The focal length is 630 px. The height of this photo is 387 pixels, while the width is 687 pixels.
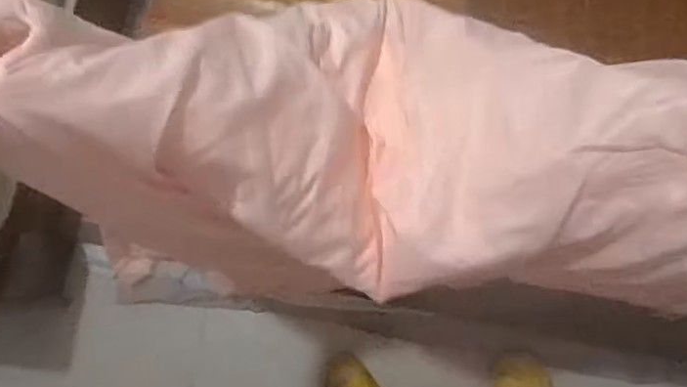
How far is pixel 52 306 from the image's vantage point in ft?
4.227

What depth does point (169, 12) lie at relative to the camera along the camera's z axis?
53.17 inches

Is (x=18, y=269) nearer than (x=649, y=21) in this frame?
Yes

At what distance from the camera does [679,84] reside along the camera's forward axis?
42.9cm

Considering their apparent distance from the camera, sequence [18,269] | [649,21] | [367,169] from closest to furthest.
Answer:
1. [367,169]
2. [18,269]
3. [649,21]

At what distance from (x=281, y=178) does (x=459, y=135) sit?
6.60 inches

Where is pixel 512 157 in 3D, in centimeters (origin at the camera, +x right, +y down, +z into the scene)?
(13.1, -2.9, 49.5)

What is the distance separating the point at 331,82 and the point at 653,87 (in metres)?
0.260

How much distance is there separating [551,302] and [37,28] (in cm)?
113.1

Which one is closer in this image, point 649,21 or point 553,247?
point 553,247

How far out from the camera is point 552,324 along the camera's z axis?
1268mm

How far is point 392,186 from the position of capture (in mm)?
570

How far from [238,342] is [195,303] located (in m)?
0.123

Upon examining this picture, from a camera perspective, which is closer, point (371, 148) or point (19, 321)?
point (371, 148)

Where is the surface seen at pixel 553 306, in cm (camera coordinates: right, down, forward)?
(40.9, 21.8, 126.4)

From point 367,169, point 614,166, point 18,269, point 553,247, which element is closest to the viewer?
point 614,166

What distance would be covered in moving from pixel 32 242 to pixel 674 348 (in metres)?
1.182

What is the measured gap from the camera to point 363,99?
0.600m

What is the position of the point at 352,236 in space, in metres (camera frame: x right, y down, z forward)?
(0.007, 0.037, 0.558)

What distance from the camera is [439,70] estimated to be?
1.918 feet

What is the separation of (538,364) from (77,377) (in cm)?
95.2

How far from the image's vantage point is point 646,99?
1.422ft

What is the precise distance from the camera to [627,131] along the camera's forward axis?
1.431ft
